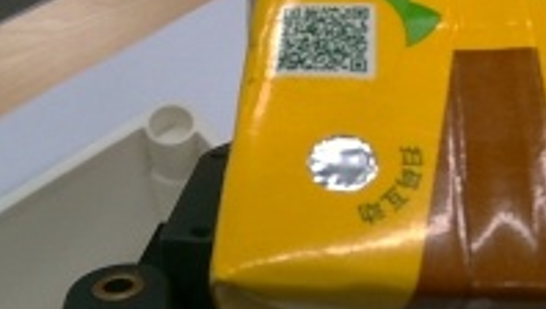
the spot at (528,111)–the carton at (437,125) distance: 1.0 cm
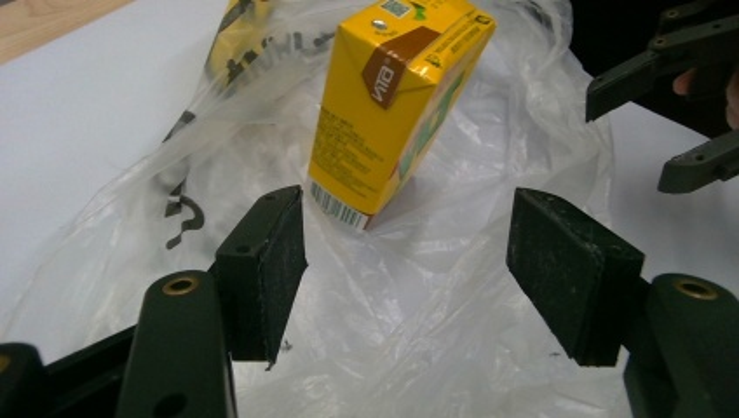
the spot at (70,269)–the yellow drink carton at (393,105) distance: 15.8 cm
